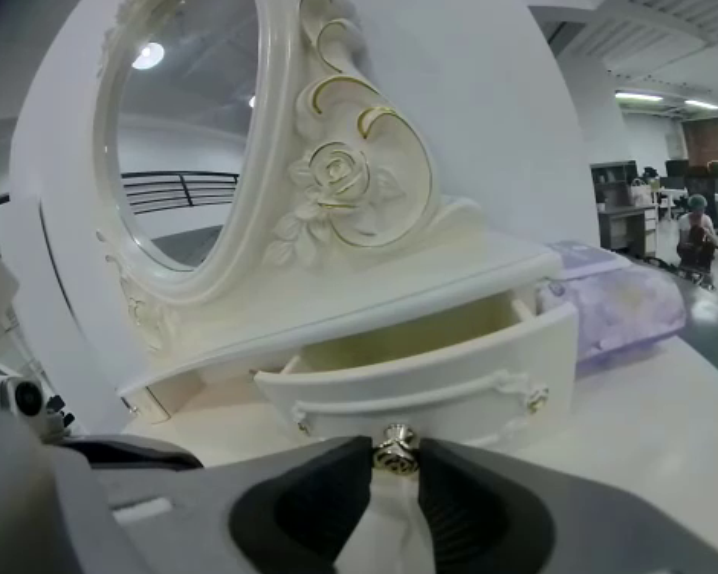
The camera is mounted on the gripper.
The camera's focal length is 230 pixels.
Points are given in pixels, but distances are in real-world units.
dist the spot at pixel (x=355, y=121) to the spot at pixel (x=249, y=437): 338 millimetres
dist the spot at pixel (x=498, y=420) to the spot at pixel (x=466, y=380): 30 millimetres
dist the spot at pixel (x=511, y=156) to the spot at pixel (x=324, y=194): 197 millimetres
